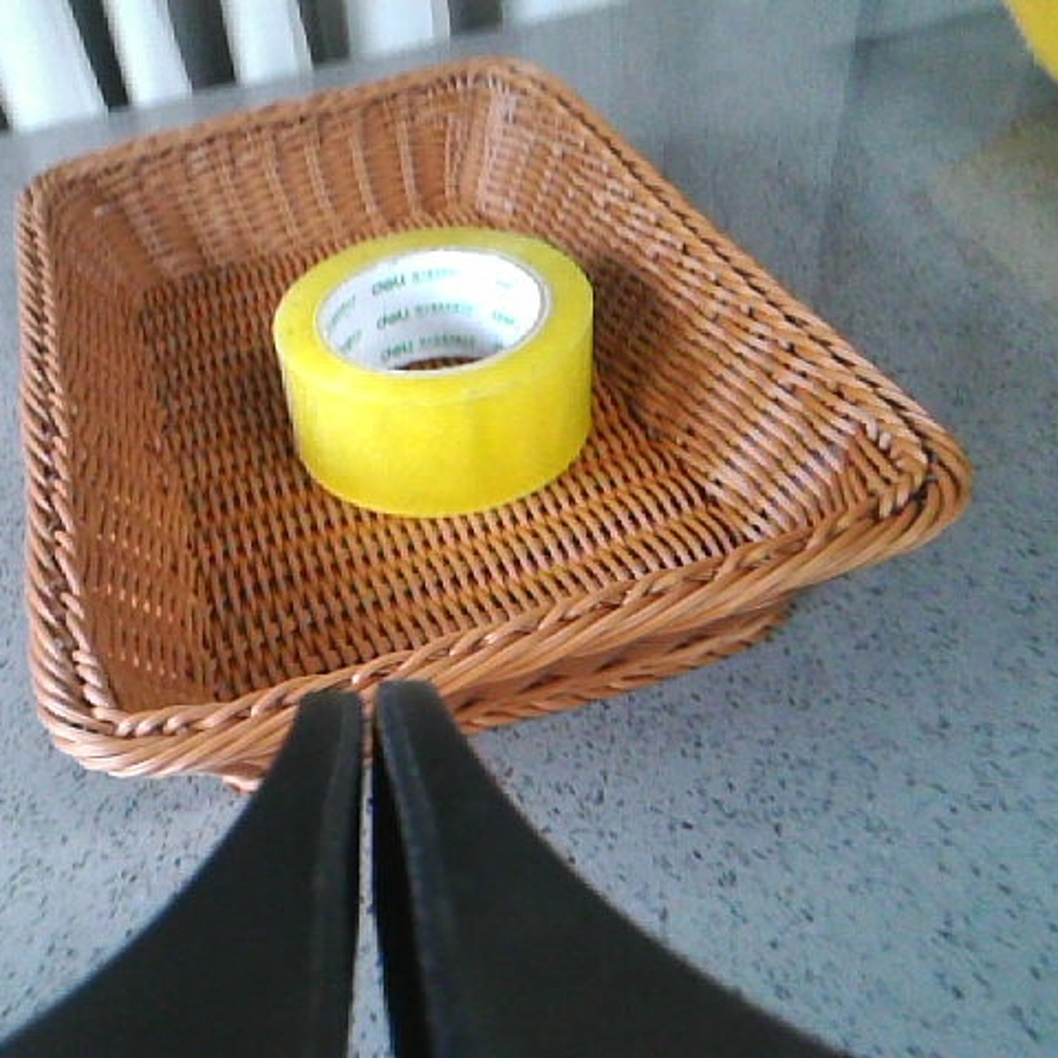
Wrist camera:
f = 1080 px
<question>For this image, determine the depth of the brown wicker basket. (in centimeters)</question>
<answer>35.0</answer>
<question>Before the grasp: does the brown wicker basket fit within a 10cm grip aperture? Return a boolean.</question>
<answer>false</answer>
